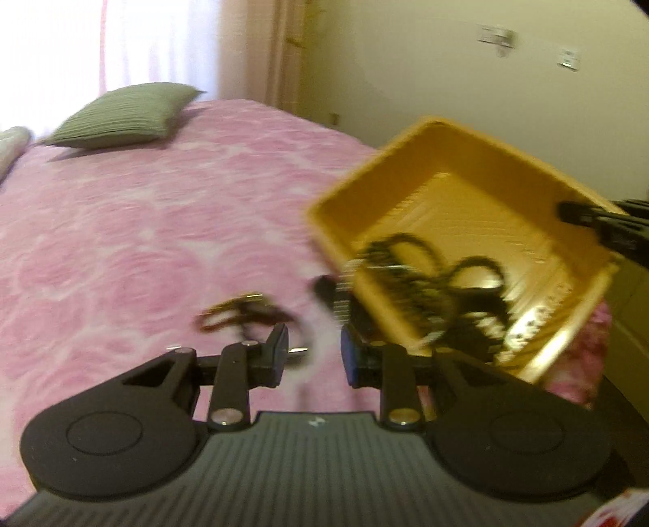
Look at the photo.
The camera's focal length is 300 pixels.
<question>what depth is the spot at pixel <397, 175> at
(Unit: millimetres)</question>
<answer>333 millimeters</answer>
<question>Please report the distance between the lens and the pink rose-patterned bedspread at <121, 228>. (Unit: millimetres)</question>
<answer>345 millimeters</answer>
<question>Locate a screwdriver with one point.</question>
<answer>This image doesn't seem to have a screwdriver in it.</answer>
<question>Give a pixel on the tray, and its distance along the optical axis in millimetres.</question>
<answer><458, 190>, 317 millimeters</answer>
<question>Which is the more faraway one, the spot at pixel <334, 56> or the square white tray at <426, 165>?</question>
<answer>I can't tell, because I don't see any square white tray.</answer>
